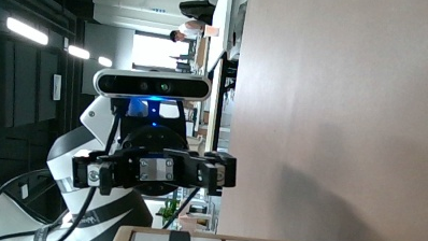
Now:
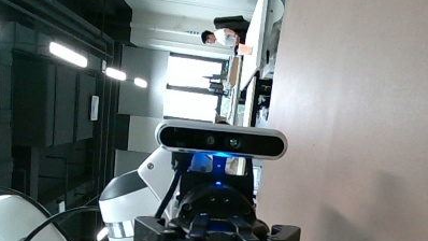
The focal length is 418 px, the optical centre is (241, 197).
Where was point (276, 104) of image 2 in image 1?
[241, 88]
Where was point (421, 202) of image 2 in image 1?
[362, 187]
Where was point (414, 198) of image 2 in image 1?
[358, 183]
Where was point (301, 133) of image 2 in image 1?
[264, 119]
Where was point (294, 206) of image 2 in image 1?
[257, 188]
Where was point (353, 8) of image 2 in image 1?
[310, 0]
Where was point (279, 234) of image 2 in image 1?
moved
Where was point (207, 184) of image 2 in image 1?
moved
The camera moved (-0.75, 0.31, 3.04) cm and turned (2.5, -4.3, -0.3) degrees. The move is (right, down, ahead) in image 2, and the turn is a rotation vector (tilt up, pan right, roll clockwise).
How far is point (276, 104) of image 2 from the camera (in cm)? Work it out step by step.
Match in image 1: (241, 88)
Lens distortion: small
Without the rotation = (241, 88) rotated by (-2.5, 4.3, 0.3) degrees = (273, 107)
Disparity in x = 273 - 276 = -3 px, too small to triangulate
Estimated depth ≈ 121.9 cm
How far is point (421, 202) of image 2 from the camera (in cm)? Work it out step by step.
Match in image 1: (362, 187)
Lens distortion: small
Without the rotation = (362, 187) rotated by (-2.5, 4.3, 0.3) degrees = (397, 206)
Disparity in x = 397 - 421 = -24 px
Pixels from centre = 397 - 241 = 156 px
Depth = (focal length · move right - pixels from centre · move ahead) / disparity = (418 · (-0.75) - 156 · 3.04) / (-24) = (-313.5 - 474.24) / (-24) = -787.74 / (-24) = 32.8 cm
